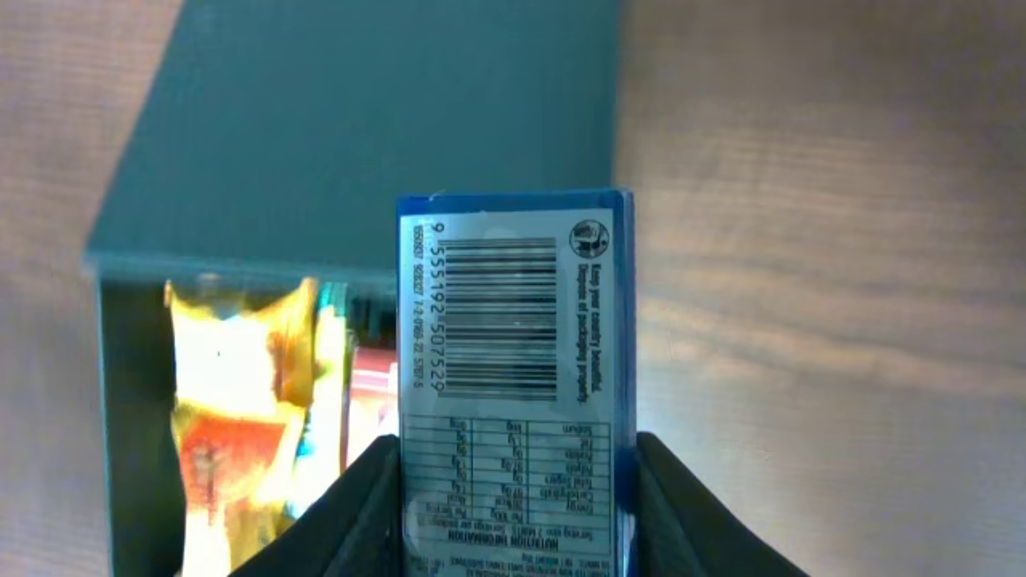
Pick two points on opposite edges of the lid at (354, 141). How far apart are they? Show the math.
True size ≈ 19.5 cm
Edge pixels: (130, 141), (611, 141)
Size in the image = 611 − 130 = 481 px
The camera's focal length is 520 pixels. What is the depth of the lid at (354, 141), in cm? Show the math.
Depth = focal length × true size ÷ size in the image = 520 × 19.5 ÷ 481 = 21.1 cm
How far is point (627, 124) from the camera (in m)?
0.245
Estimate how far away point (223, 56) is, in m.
0.225
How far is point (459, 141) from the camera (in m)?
0.199
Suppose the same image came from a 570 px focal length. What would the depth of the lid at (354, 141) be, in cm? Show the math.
Depth = focal length × true size ÷ size in the image = 570 × 19.5 ÷ 481 = 23.1 cm
